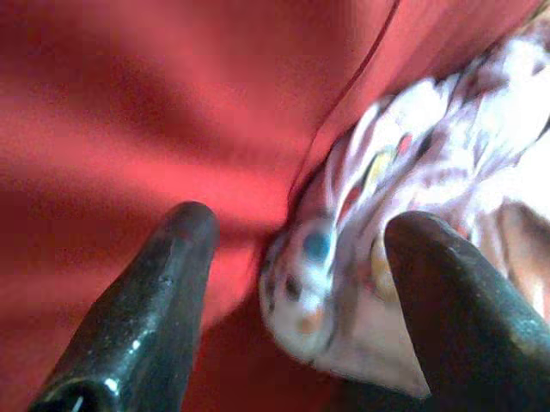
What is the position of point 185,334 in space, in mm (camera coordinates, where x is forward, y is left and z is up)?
(70, 18, -26)

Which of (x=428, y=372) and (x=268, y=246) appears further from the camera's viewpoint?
(x=268, y=246)

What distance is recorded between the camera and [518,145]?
1.192 feet

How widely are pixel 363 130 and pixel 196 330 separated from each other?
0.299m

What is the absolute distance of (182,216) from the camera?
0.086 metres

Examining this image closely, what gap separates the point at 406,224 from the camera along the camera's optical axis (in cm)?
9.3

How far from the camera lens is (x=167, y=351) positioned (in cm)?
6.1

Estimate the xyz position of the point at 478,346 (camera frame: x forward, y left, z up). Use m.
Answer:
(0.061, -0.036, -0.025)

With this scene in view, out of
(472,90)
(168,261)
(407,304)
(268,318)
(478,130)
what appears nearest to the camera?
(168,261)

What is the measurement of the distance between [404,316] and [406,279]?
0.036 ft

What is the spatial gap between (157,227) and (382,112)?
13.25 inches

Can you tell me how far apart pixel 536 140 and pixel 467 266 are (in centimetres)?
40.5

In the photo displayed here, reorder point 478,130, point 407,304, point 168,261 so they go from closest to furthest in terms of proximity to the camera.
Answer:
point 168,261 < point 407,304 < point 478,130

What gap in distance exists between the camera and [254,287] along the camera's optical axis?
1.044ft

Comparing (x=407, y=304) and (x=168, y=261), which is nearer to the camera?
(x=168, y=261)

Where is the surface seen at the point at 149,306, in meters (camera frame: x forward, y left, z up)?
(0.060, 0.022, -0.018)

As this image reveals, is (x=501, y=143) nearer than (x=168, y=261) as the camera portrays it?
No

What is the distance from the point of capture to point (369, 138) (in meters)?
0.335

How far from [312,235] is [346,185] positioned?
5.6cm

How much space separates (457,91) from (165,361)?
0.509 meters

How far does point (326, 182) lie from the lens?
0.317 meters

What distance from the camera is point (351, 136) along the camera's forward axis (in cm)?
33.7

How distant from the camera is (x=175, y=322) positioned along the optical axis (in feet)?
0.213
